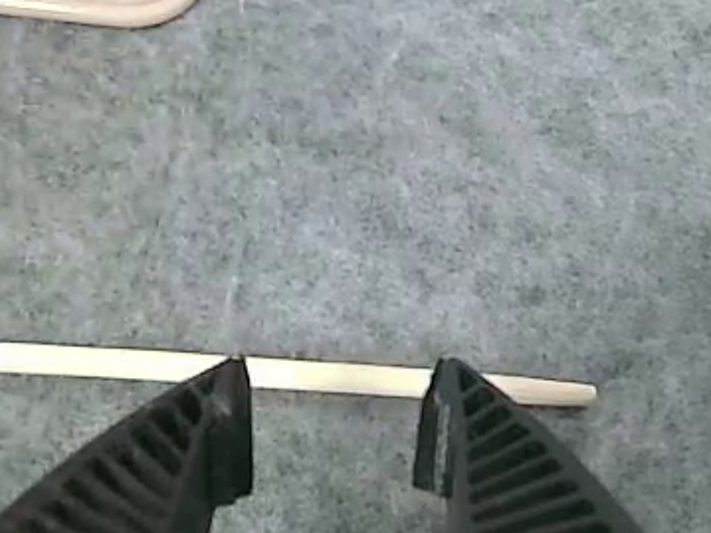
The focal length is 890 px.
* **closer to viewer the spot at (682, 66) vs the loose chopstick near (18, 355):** the loose chopstick near (18, 355)
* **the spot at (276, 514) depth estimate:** 0.167 meters
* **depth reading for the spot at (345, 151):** 0.197 meters
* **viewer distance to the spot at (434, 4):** 0.214 meters
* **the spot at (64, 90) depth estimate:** 0.195 meters
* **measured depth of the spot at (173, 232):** 0.186 meters
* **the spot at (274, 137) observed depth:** 0.196 meters
